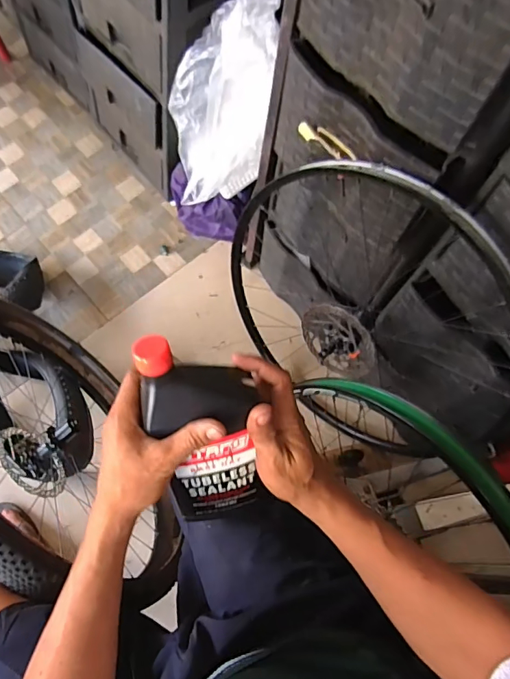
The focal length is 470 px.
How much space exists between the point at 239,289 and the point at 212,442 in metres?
0.742

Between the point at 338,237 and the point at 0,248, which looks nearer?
the point at 338,237

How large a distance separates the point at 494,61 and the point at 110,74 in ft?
3.092

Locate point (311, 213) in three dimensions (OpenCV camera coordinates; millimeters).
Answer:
(92, -228, 1006)

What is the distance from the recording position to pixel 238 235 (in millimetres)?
986

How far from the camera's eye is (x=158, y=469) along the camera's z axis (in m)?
0.381

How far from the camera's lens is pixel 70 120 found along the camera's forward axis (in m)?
1.491

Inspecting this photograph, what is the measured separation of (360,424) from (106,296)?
719mm

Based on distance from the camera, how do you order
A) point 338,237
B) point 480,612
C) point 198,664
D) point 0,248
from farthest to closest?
point 0,248 > point 338,237 > point 198,664 > point 480,612

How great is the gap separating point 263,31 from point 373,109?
33.6 centimetres

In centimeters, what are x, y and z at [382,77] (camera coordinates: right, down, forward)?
(14.4, -31.3, 69.2)

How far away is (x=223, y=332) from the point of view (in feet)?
4.011

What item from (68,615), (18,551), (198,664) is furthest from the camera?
(18,551)

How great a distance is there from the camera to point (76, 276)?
126.0cm

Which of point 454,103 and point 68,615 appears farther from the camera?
point 454,103

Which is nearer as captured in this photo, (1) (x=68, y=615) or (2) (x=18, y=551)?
(1) (x=68, y=615)

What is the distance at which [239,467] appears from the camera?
45.4cm

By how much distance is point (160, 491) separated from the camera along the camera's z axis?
1.271 ft

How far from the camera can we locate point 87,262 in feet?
4.211

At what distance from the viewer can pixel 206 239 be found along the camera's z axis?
1342 mm

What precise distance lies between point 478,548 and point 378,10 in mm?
930

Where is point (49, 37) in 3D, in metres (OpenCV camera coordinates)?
(-0.600, -0.824, 1.411)

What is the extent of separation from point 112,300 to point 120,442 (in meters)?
0.925
